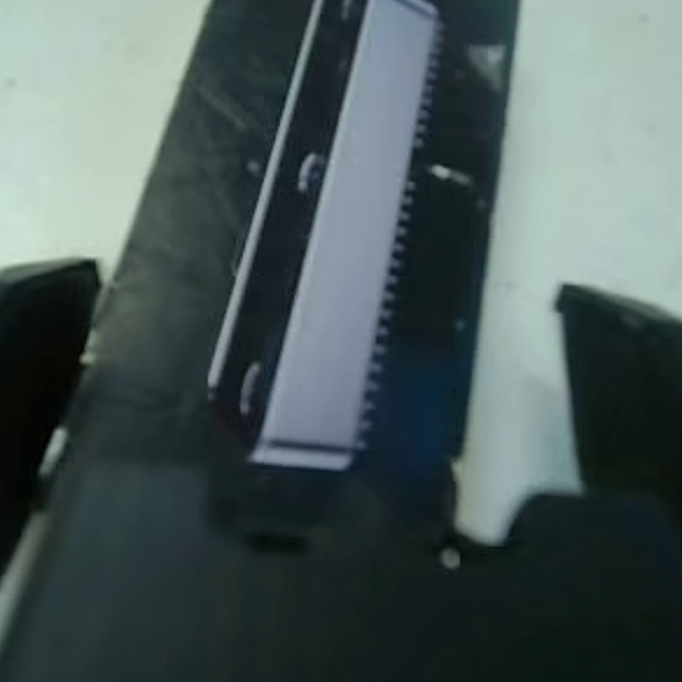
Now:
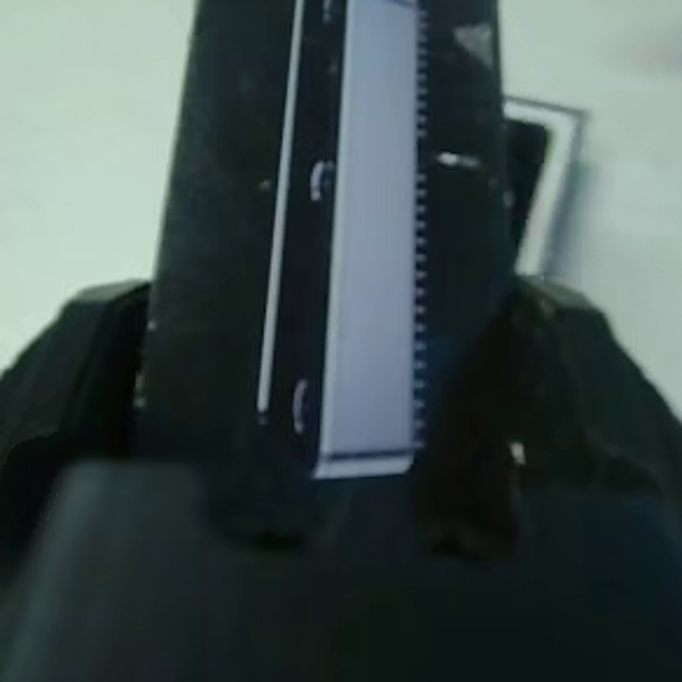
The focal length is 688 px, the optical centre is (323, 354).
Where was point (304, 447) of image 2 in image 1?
moved
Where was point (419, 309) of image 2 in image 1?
moved
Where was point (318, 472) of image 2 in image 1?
moved
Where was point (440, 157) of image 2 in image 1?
moved
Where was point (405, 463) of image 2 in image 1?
moved
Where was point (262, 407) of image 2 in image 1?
moved
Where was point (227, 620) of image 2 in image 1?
on the gripper
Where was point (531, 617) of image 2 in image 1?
on the gripper
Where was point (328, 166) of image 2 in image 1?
moved
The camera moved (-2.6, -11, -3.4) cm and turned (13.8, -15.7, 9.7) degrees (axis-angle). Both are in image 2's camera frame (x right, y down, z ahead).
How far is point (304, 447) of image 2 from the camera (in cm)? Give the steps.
Same point in image 1: it moved, so can't triangulate
Estimated depth ≈ 9.1 cm
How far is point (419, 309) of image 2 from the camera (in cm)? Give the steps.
Same point in image 1: it moved, so can't triangulate
Estimated depth ≈ 10.2 cm
